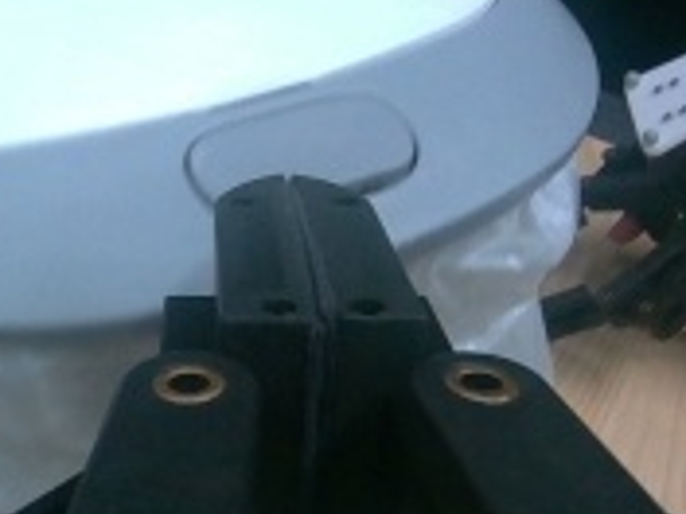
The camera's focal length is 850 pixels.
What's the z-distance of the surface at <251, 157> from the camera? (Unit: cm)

It's 14.1 cm away.

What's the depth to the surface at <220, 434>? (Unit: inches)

Roughly 2.6 in.

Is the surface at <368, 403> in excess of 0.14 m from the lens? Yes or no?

no

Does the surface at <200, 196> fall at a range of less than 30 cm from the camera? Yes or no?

yes

